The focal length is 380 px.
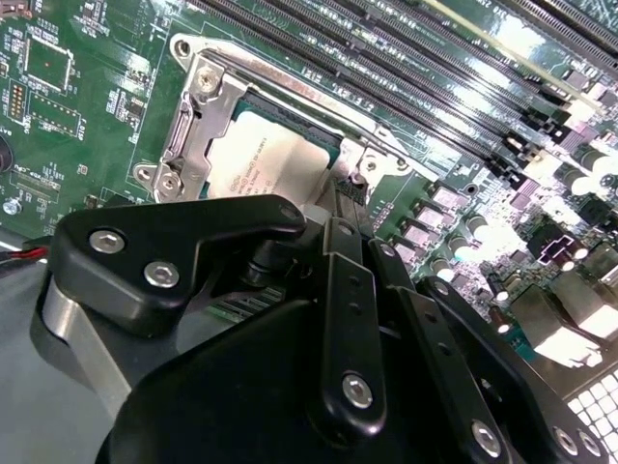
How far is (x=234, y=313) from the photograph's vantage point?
196 millimetres

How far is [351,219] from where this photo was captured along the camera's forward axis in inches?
5.20

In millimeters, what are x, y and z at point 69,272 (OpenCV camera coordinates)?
(-45, 8, 71)

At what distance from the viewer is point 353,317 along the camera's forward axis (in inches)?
3.20

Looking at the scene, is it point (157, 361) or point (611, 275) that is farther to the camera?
point (611, 275)

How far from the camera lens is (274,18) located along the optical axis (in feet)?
0.424

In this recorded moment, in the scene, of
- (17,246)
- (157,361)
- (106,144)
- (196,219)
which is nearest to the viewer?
(157,361)

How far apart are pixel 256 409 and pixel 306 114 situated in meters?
0.111

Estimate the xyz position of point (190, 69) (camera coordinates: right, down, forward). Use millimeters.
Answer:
(-43, -58, 138)

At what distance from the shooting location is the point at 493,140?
146 millimetres

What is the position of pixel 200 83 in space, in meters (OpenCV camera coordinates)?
(-0.039, -0.053, 0.138)

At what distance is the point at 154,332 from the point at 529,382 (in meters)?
0.089

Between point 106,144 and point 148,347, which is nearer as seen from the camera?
point 148,347

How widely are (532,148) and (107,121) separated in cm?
16.4

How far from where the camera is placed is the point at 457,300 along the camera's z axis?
0.390 ft

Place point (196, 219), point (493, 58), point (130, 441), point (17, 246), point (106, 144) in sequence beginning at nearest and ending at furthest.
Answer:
point (130, 441) < point (196, 219) < point (493, 58) < point (106, 144) < point (17, 246)

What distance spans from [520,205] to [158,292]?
0.152 m

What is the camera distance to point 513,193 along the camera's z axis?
0.160 m

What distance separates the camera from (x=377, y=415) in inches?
2.47

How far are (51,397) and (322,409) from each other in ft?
0.435

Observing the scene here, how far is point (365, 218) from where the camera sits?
0.139 m

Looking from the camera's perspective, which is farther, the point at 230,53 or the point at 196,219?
the point at 230,53
